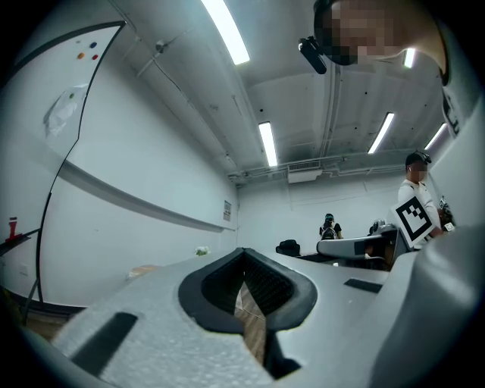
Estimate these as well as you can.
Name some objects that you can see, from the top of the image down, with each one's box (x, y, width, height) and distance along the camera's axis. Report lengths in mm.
fluorescent ceiling light: [259, 122, 18, 45], 1739 mm
white air conditioner: [288, 161, 35, 22], 2936 mm
black office chair: [276, 239, 24, 18], 2352 mm

